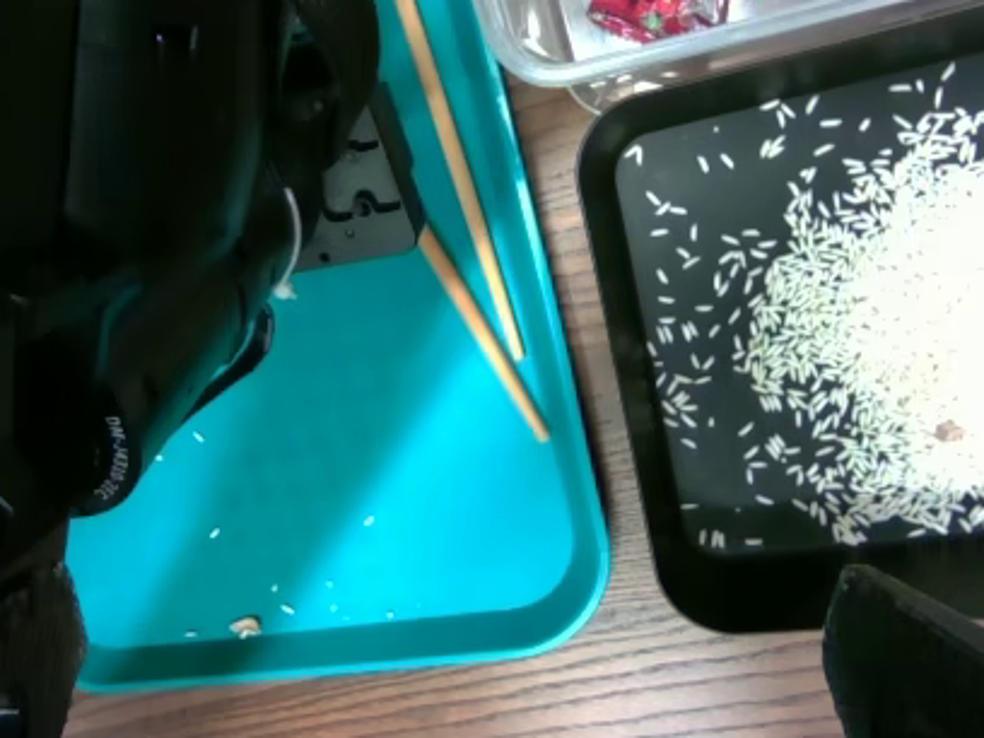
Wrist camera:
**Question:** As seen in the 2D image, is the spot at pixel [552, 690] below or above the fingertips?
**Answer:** below

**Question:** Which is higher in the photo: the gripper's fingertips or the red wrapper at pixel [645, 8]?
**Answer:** the red wrapper at pixel [645, 8]

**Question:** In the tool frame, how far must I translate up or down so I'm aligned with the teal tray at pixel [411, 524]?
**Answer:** 14.7 cm down

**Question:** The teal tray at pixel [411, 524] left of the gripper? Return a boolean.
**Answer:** true

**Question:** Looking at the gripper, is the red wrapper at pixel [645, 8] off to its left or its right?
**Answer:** right

